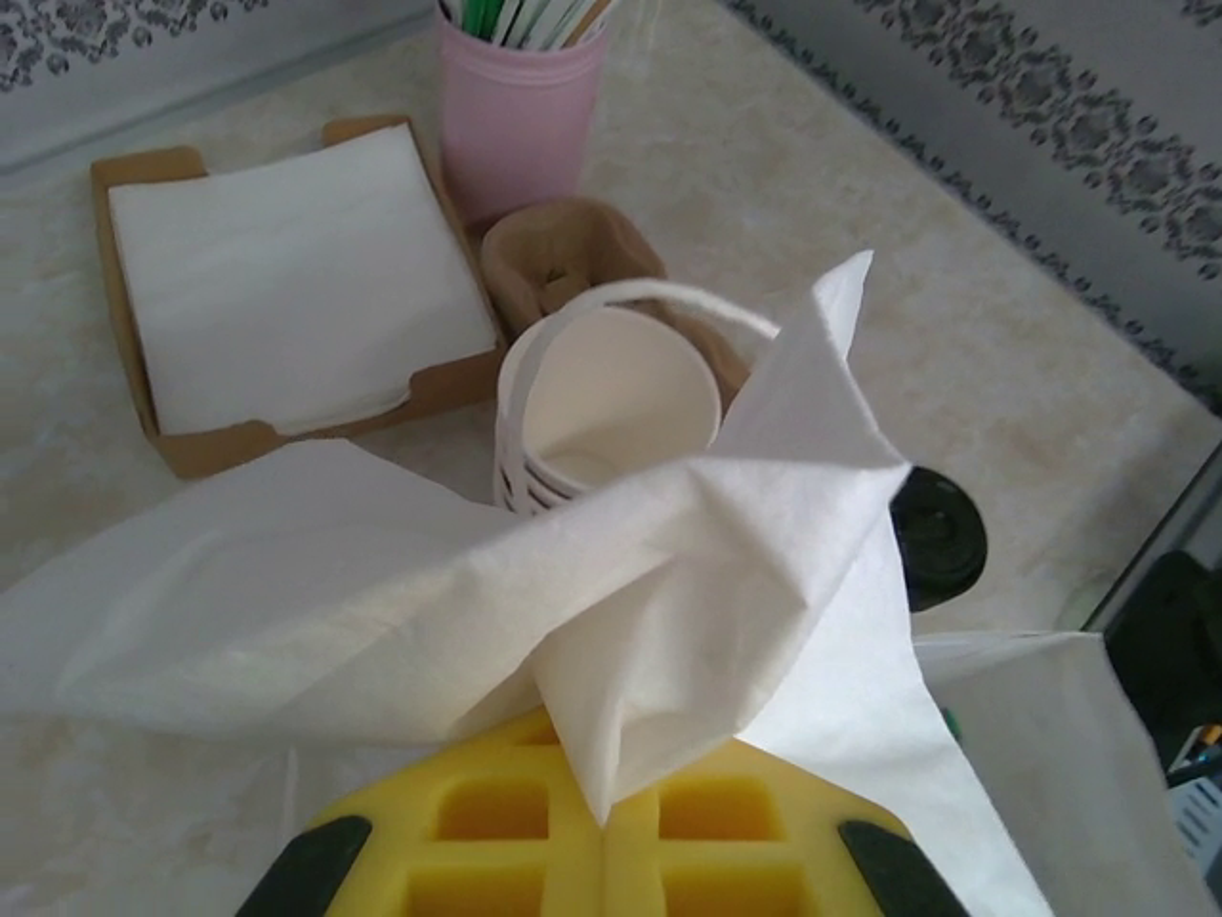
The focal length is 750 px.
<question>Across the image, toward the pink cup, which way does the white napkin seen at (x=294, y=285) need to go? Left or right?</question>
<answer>Right</answer>
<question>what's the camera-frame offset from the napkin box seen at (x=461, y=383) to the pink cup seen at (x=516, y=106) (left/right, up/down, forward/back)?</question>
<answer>3.5 cm right / 16.9 cm up / 1.2 cm back</answer>
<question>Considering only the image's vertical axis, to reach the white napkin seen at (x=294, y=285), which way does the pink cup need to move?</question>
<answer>Down</answer>
